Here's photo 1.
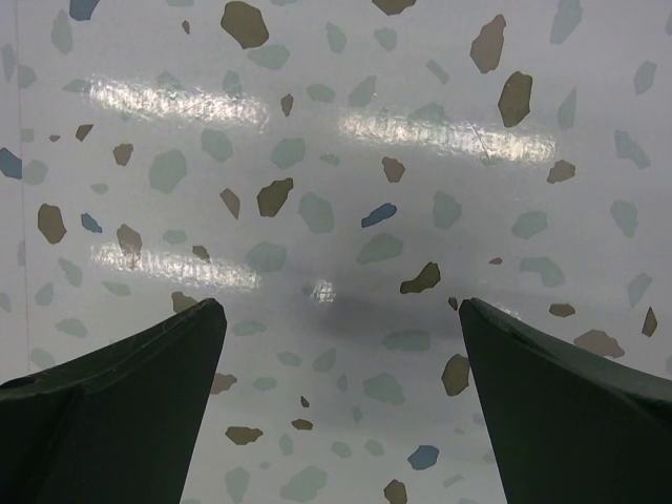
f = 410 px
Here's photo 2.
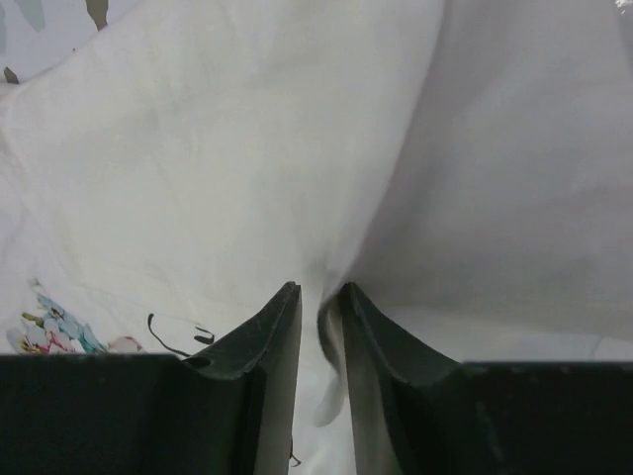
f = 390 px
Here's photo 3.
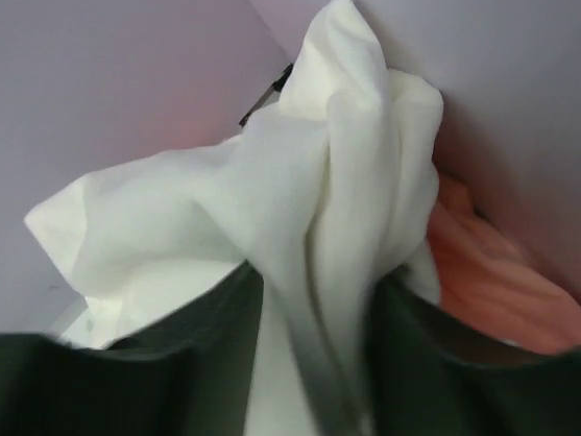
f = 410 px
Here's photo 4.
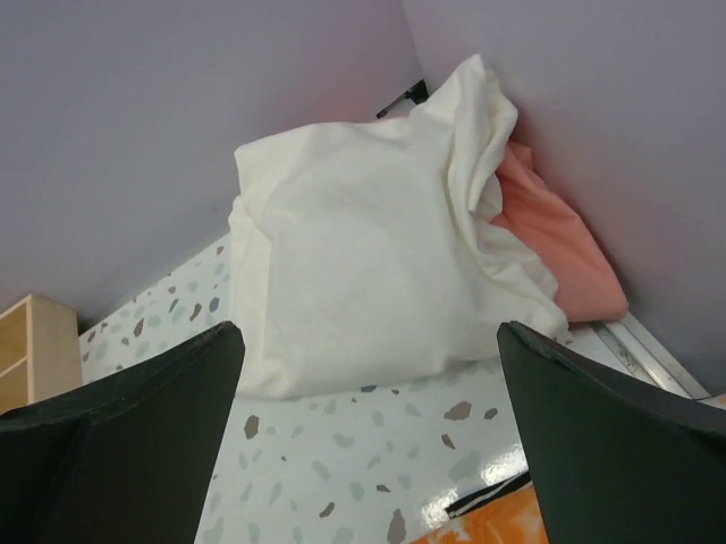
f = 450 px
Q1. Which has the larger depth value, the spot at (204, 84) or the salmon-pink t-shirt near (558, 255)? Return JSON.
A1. {"answer": "spot at (204, 84)"}

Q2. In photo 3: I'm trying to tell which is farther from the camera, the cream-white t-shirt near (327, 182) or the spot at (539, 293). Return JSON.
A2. {"answer": "spot at (539, 293)"}

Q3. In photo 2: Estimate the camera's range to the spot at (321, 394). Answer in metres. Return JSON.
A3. {"answer_m": 0.192}

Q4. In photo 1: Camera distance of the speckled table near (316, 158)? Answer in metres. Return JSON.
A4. {"answer_m": 0.174}

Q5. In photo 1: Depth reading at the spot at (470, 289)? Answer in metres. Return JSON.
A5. {"answer_m": 0.178}

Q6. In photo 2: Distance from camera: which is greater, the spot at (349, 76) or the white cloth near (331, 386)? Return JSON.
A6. {"answer": "white cloth near (331, 386)"}

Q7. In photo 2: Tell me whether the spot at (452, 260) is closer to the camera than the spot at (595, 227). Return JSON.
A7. {"answer": false}

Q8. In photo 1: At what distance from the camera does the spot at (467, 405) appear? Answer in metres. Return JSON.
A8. {"answer_m": 0.189}

